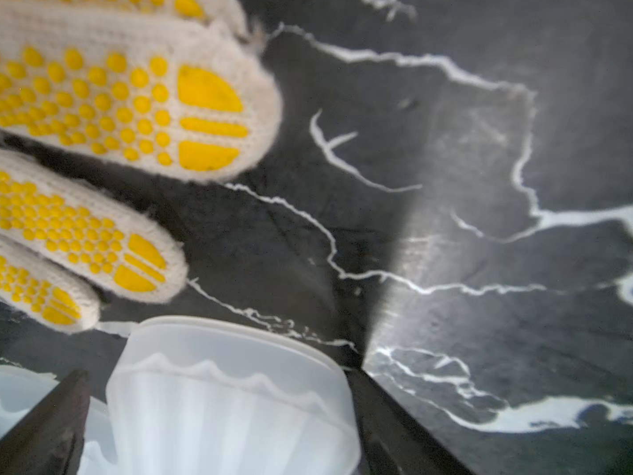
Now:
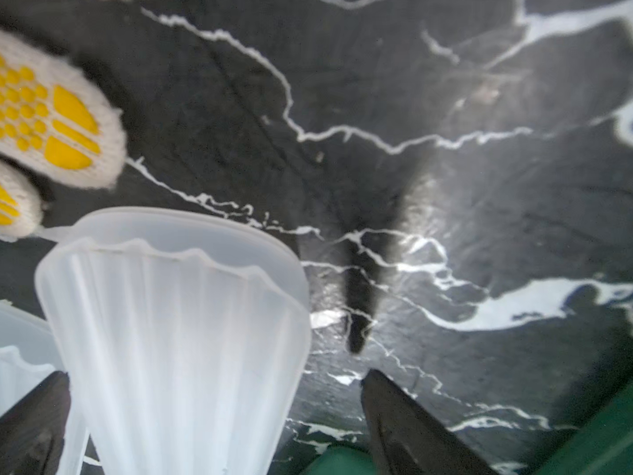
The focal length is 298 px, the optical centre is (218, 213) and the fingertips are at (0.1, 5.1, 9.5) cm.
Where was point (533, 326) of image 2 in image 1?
[550, 432]
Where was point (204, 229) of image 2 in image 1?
[263, 349]
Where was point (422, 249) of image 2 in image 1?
[447, 366]
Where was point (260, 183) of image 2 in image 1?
[302, 305]
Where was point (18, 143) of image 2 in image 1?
[90, 267]
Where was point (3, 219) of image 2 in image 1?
[65, 319]
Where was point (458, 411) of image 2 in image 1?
out of view
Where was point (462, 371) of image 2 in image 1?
[484, 463]
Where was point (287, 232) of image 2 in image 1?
[325, 343]
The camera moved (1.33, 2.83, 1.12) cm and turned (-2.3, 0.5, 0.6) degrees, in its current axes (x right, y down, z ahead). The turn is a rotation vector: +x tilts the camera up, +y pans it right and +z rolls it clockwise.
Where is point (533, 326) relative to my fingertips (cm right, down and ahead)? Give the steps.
In image 1: (550, 432)
Lens distortion: small, but non-square pixels can throw off triangulation
Depth ≈ 8.3 cm
Right of the camera ≈ 8.8 cm
Down from the camera ≈ 3.0 cm
From the fingertips = (right, down, depth) - fingertips = (8.8, 3.0, 8.3) - (0.1, 5.1, 9.5) = (8.7, -2.1, -1.2) cm
Would closing now pinch that exact spot? no
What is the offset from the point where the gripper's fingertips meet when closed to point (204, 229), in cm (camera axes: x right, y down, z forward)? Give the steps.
In image 1: (263, 349)
Lens distortion: small, but non-square pixels can throw off triangulation
Depth ≈ 8.5 cm
Right of the camera = (x - centre x) × depth / focal length = (204 - 218) × 8.5 / 298 = -0.4 cm
Down from the camera = (y - centre y) × depth / focal length = (229 - 213) × 8.5 / 298 = 0.5 cm
From the fingertips = (right, down, depth) - fingertips = (-0.4, 0.5, 8.5) - (0.1, 5.1, 9.5) = (-0.5, -4.6, -1.0) cm
Would closing now pinch that exact spot? no
